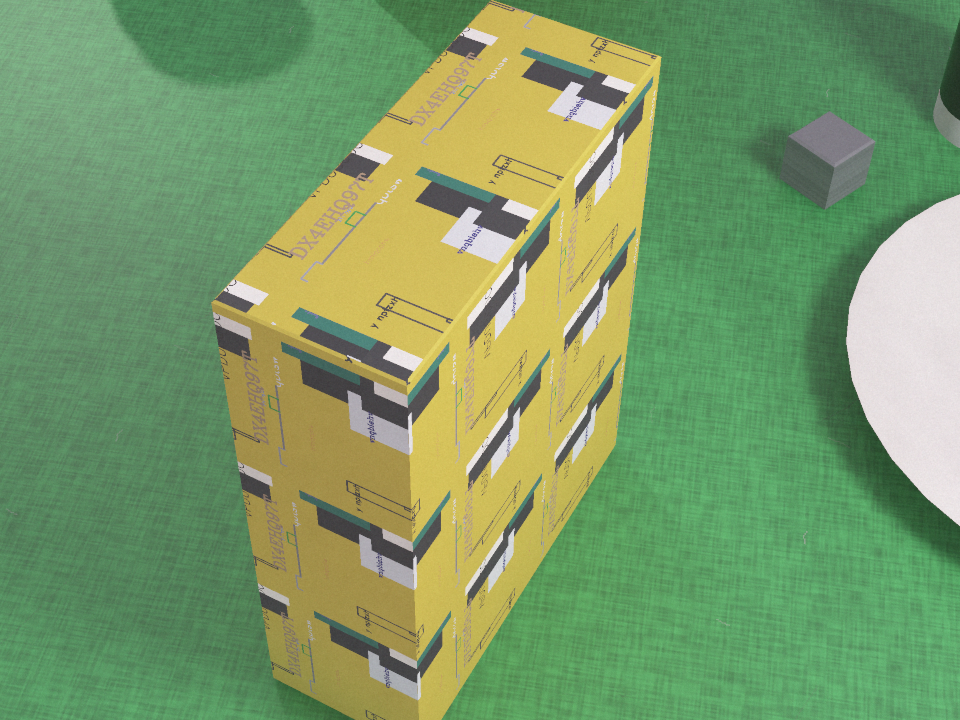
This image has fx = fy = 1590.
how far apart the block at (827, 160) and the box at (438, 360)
36.4 centimetres.

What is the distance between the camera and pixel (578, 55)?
51.0 centimetres.

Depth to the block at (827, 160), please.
73.8 centimetres.

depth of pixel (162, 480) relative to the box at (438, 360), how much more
21.5 centimetres.

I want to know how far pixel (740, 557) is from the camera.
62.3 centimetres.

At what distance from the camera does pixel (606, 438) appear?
64.1 centimetres.

